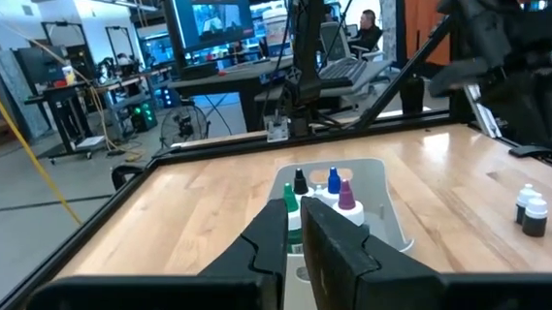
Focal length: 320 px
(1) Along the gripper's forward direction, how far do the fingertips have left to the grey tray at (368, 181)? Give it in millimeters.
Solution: 285 mm
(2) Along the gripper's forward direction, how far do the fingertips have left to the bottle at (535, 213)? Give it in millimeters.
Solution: 197 mm
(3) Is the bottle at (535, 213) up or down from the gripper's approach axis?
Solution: down
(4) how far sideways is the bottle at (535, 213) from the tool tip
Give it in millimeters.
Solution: right by 286 mm
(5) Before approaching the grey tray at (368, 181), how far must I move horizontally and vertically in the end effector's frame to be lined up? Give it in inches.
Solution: right by 5.2 in, then down by 5.0 in
